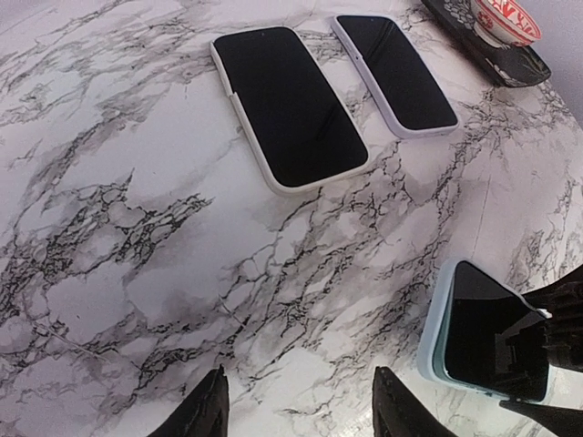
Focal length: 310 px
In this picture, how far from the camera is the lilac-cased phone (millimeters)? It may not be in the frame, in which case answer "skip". 239 millimetres
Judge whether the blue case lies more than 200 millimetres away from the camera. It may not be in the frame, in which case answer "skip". No
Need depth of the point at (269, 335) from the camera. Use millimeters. 168 millimetres
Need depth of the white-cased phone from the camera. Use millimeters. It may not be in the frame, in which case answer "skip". 203 millimetres
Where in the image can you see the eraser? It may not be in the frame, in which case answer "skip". skip
